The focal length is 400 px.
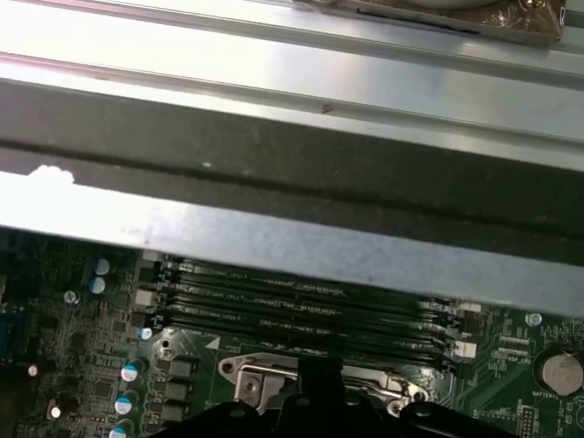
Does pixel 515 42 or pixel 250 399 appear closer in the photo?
pixel 250 399

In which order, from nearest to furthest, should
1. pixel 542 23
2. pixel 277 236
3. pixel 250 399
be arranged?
pixel 277 236
pixel 250 399
pixel 542 23

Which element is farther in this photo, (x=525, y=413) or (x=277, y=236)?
(x=525, y=413)

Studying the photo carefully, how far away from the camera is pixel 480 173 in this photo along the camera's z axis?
4.9cm

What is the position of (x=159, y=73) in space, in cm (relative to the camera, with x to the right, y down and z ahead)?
(-7.7, -8.4, 23.1)

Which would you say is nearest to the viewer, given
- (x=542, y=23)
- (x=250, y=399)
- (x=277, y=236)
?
(x=277, y=236)

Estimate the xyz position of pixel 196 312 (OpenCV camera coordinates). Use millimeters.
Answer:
(-46, 45, 193)

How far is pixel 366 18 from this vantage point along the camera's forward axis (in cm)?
23.5

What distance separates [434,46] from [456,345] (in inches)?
6.66

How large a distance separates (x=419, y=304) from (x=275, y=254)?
16.2 centimetres

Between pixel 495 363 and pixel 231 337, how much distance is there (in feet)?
0.428

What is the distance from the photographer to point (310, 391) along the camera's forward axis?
4.67 inches

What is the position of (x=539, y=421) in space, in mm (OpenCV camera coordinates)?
(121, 99, 191)

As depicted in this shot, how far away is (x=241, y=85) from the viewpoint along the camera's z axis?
23.1 centimetres

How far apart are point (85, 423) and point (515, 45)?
31.1 centimetres

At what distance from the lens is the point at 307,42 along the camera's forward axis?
0.768ft

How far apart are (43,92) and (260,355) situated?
0.541 feet

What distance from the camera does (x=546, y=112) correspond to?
233 mm

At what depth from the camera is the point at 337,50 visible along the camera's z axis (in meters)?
0.234

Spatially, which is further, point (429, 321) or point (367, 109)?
point (367, 109)

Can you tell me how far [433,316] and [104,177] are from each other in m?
0.178

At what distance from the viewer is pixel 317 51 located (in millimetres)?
234

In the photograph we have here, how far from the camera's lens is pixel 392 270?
0.049 m
